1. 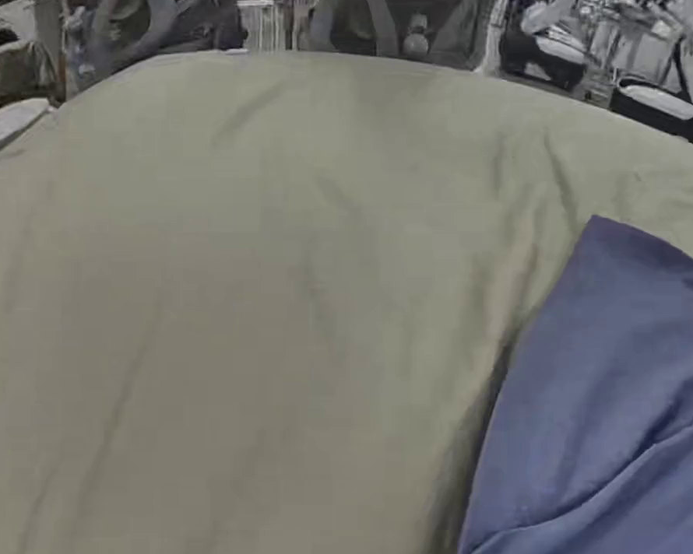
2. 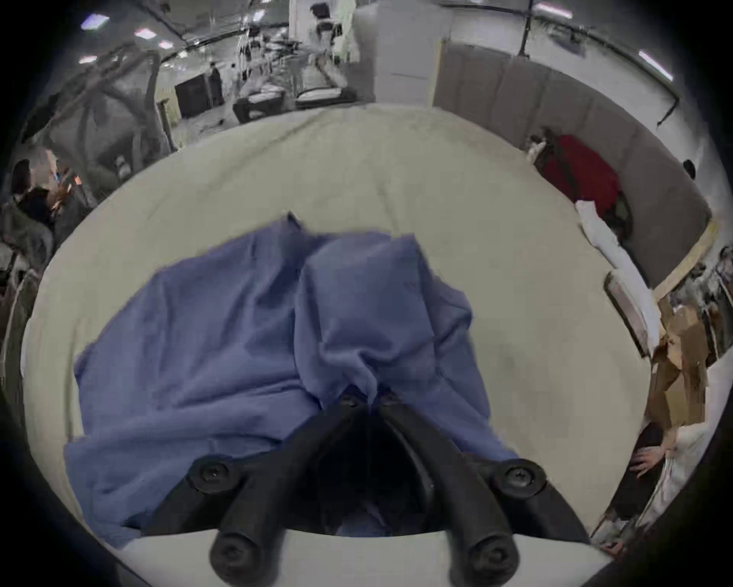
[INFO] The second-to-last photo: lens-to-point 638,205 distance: 47.0 cm
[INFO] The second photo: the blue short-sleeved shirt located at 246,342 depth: 12.6 cm
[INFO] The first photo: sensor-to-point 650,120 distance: 227.8 cm
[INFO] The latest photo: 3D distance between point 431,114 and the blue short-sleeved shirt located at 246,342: 85.1 cm
